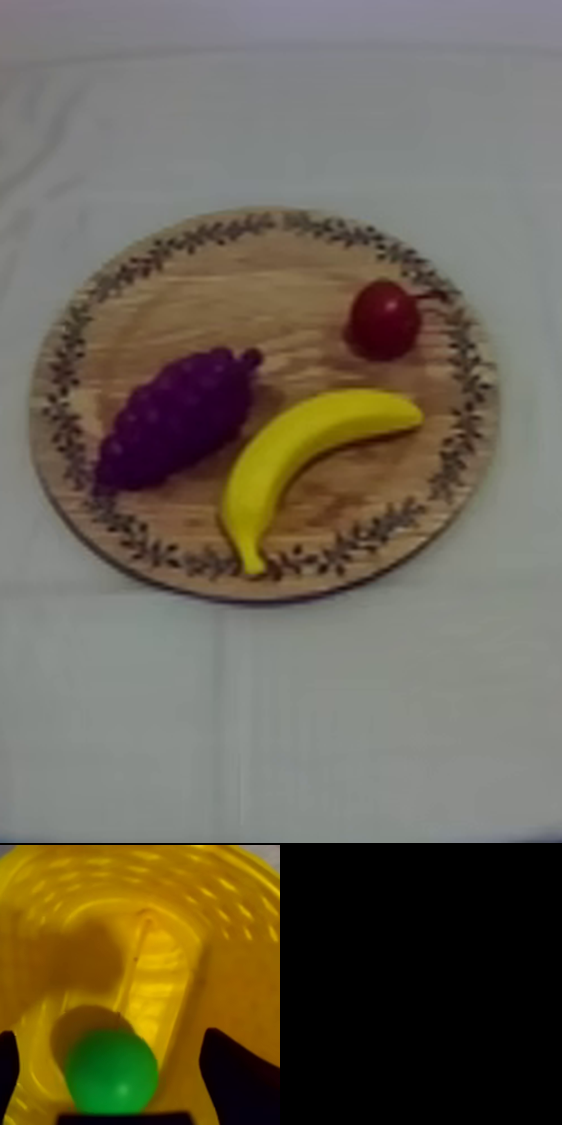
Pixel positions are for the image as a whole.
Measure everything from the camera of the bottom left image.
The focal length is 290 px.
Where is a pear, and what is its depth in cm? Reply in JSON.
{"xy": [111, 1072], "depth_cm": 17.9}
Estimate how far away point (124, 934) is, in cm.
21.5
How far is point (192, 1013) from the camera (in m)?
0.233
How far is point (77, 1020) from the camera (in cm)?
22.6
